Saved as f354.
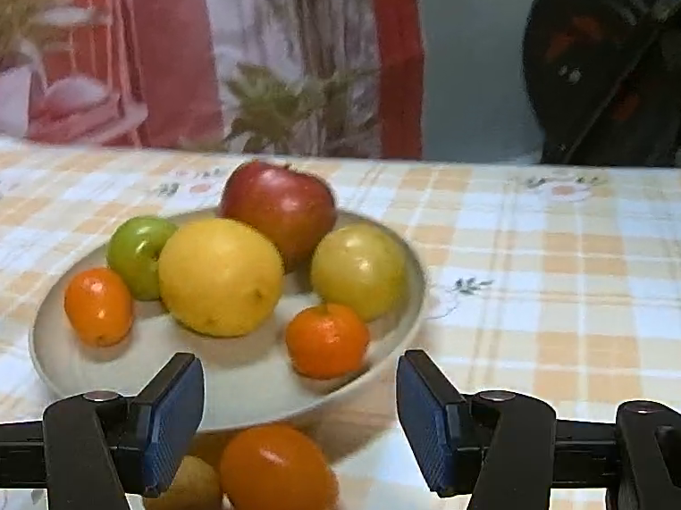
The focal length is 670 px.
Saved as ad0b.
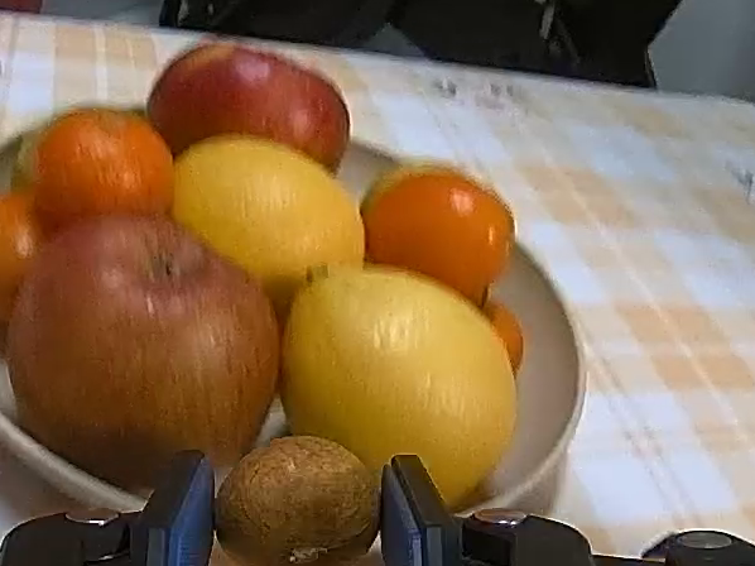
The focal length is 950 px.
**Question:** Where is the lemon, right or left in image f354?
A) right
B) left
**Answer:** B

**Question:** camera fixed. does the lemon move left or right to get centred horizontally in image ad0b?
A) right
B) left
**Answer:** A

